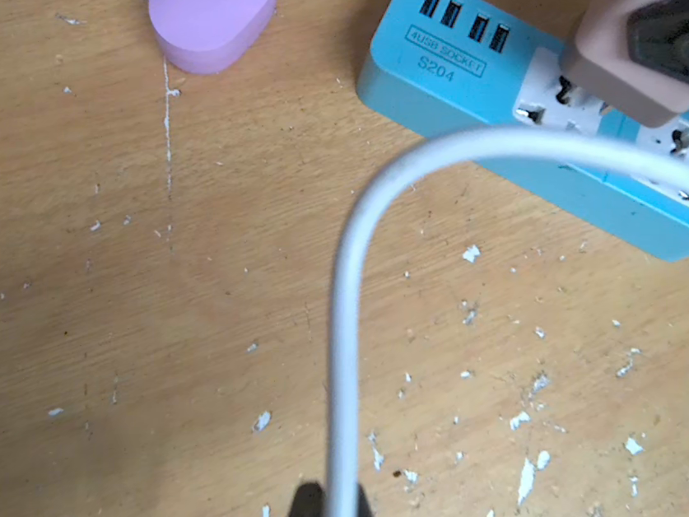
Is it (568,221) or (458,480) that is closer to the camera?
(458,480)

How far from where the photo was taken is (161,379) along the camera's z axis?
205mm

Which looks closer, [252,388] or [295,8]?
[252,388]

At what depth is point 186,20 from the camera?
207mm

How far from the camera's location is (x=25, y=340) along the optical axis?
20.0 cm

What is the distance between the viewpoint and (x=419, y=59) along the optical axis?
0.695 feet

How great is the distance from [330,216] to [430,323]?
0.056 metres

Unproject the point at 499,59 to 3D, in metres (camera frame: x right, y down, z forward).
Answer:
(0.061, -0.075, 0.217)

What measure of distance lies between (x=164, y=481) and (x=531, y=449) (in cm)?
13.5

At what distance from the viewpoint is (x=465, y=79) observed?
21.3 centimetres

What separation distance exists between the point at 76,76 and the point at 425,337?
175 mm

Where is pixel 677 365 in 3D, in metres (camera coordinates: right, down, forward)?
(0.134, 0.039, 0.238)

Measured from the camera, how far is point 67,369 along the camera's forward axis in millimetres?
201

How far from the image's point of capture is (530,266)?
0.236 m

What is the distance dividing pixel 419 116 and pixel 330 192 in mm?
47

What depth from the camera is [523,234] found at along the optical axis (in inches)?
9.37
